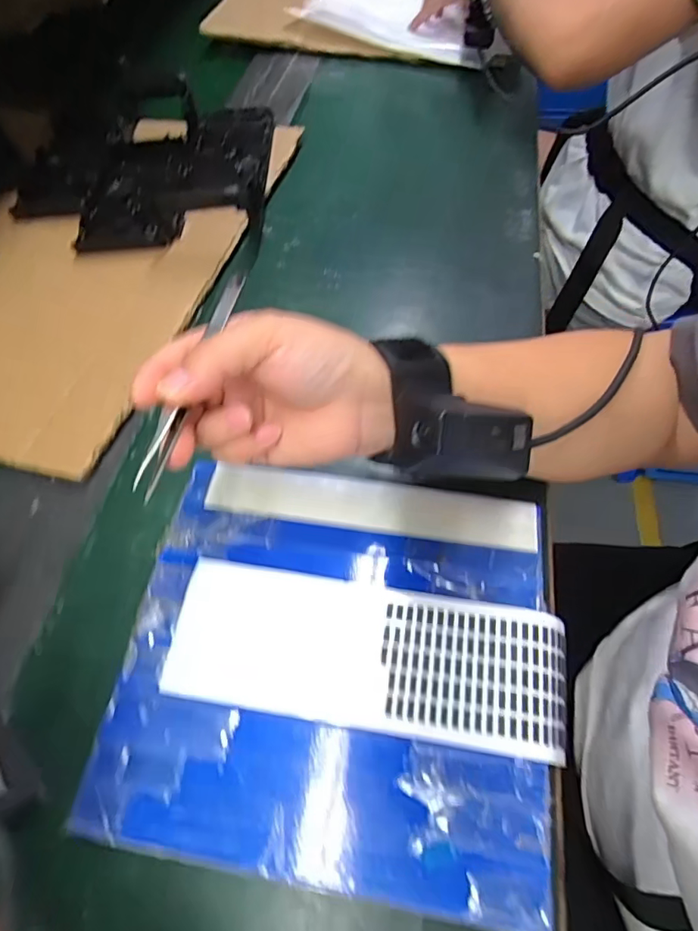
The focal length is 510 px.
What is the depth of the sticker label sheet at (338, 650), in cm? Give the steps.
Edges: (177, 619), (566, 690)
Real size ~ 19.8 cm
Size in the image = sqrt((566 - 177)**2 + (690 - 619)**2) = 395 px
Depth = focal length * real size / size in the image = 510 * 19.8 / 395 = 25.6 cm
